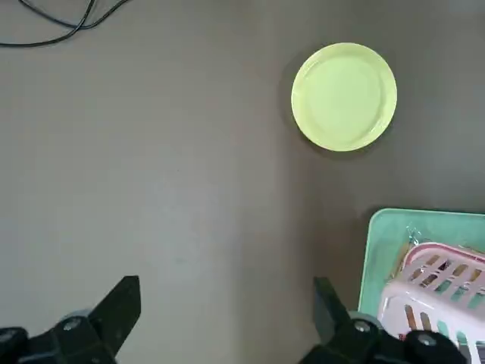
how far from the basket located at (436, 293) are the gripper tips right now
277 millimetres
